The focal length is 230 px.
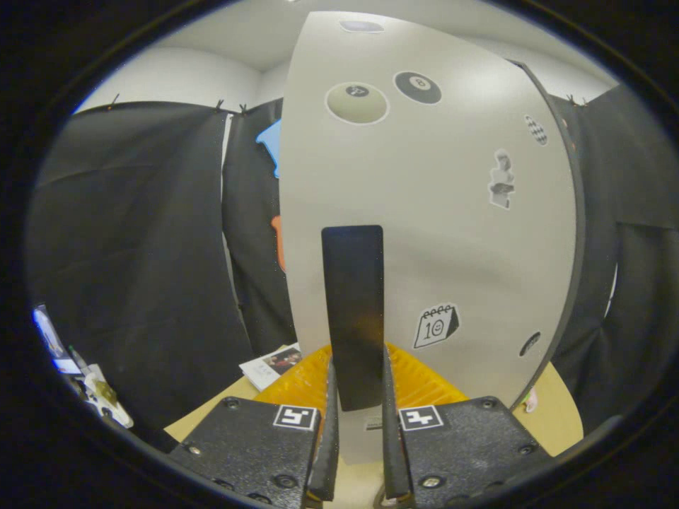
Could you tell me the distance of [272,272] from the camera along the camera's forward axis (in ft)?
3.075

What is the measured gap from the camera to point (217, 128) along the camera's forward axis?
0.898 m

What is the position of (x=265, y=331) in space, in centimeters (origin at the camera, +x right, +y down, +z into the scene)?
(-36.3, 42.3, 100.0)

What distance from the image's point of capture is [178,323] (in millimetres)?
796

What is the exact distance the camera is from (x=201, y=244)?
89.3 cm

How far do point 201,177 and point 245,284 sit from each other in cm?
63.0

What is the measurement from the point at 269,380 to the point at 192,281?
24.24 inches

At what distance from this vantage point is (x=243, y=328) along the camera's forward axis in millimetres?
1024

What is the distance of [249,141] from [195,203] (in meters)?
0.441

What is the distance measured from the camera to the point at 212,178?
91.5 cm

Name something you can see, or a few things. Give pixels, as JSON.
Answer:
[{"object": "shoe cabinet door", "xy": [436, 212]}, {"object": "tan worktop", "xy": [556, 417]}]

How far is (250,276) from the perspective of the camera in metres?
0.971

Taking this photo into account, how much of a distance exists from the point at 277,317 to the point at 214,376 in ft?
1.828

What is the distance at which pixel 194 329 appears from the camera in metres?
0.850

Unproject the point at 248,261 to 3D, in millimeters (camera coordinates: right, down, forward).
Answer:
(-408, 37, 965)
